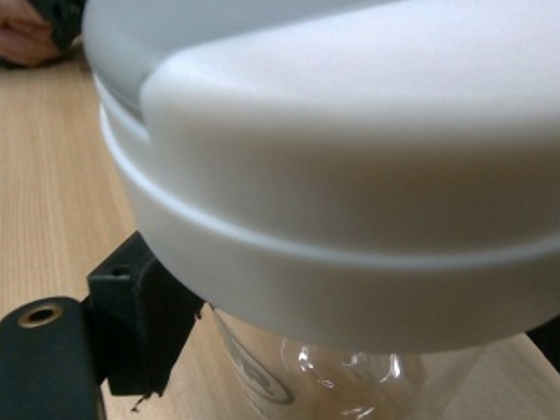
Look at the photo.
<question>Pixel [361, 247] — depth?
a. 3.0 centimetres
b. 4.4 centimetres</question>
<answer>b</answer>
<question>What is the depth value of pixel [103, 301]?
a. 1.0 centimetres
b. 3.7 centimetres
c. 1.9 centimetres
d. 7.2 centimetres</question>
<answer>d</answer>
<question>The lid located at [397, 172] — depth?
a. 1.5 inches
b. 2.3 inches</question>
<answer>a</answer>
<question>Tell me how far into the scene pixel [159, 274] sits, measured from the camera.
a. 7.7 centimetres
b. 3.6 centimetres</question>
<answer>a</answer>
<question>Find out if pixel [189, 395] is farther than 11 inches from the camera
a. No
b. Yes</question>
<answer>a</answer>
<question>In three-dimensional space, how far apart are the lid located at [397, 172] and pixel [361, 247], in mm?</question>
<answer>10 millimetres.</answer>
